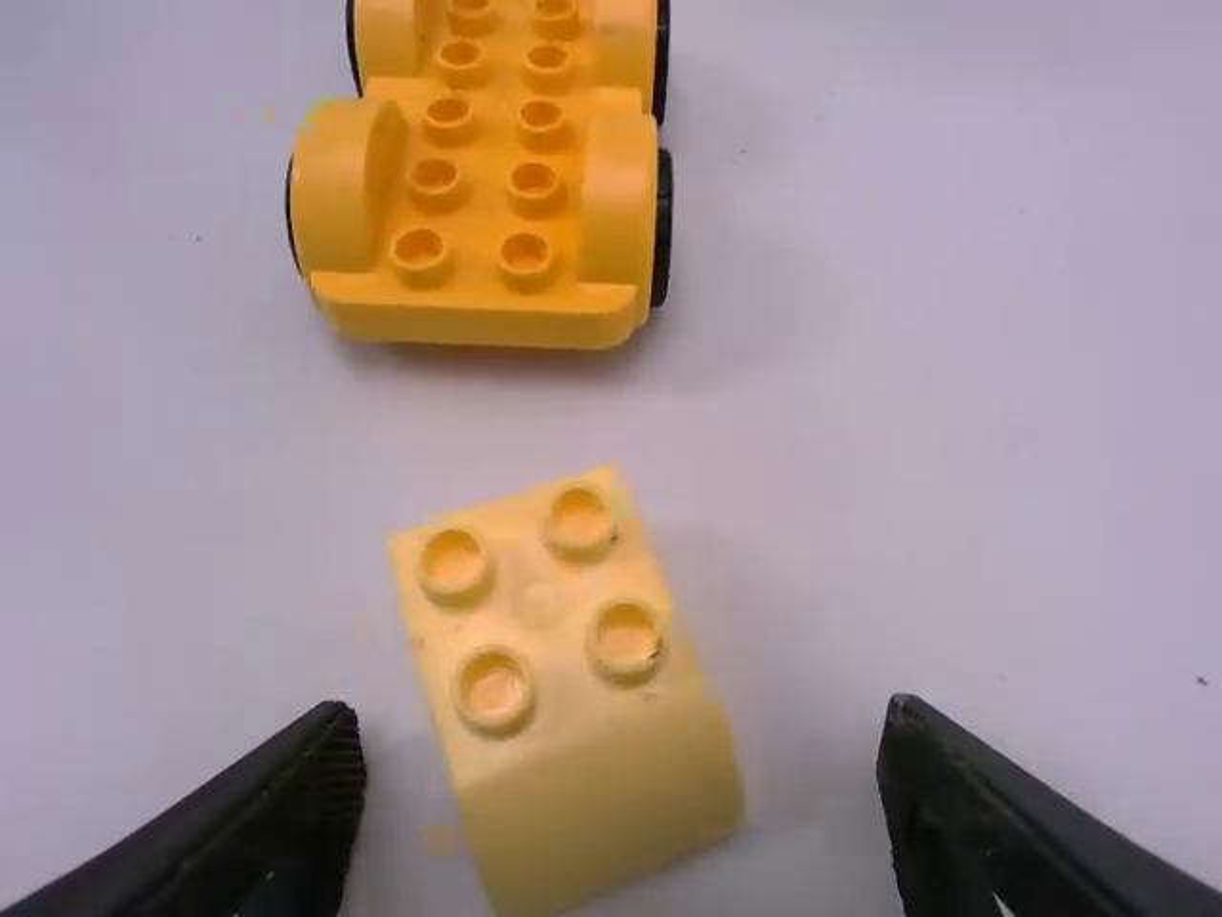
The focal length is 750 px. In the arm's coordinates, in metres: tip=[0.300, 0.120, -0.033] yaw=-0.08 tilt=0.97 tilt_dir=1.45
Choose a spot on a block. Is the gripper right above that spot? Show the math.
Block: pixel (539, 608)
Spot straight below the gripper: (618, 741)
Gap right in the picture ≈ -0.010 m
Gap up in the picture ≈ 0.013 m
Picture right, in the arm's axes = (cos(yaw), sin(yaw)) = (cos(-0.08), sin(-0.08)) = (0.997, -0.080)
Picture up, in the arm's axes = (-sin(yaw), cos(yaw)) = (0.080, 0.997)
Move = gap right × picture right + gap up × picture up = -0.010 × (0.997, -0.080) + 0.013 × (0.080, 0.997) = (-0.009, 0.014) m
Goal = tip + move = (0.300, 0.120) + (-0.009, 0.014) = (0.291, 0.134) m
Distance to move = √((-0.009)² + 0.014²) = 0.017 m
Lined up (within 0.02 m)? 0.017 < 0.02, so yes
